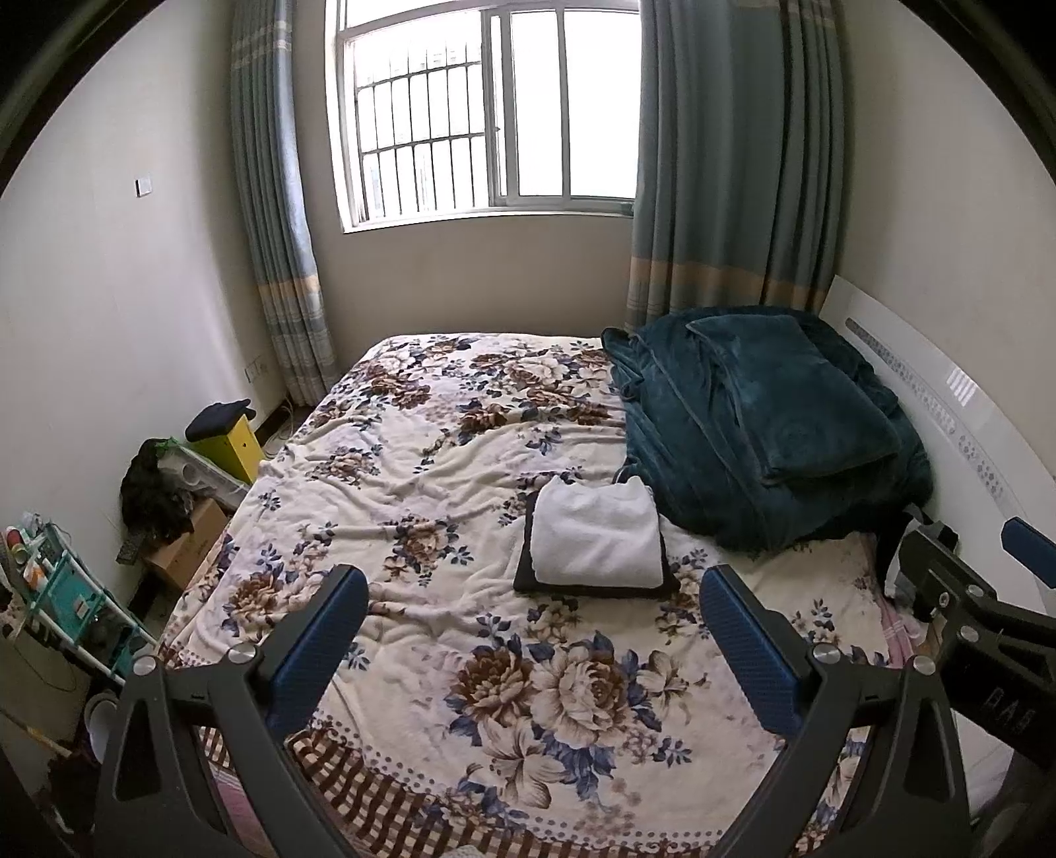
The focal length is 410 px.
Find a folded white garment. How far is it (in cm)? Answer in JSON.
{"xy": [596, 535], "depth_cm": 74.5}
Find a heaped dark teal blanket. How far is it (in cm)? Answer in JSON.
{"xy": [759, 423], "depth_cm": 81.9}
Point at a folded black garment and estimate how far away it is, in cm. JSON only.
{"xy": [525, 571], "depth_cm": 75.2}
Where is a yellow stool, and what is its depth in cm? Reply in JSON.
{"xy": [231, 439], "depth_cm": 142.1}
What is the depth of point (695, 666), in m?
0.613
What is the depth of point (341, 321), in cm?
198.6
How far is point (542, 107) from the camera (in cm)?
124.9
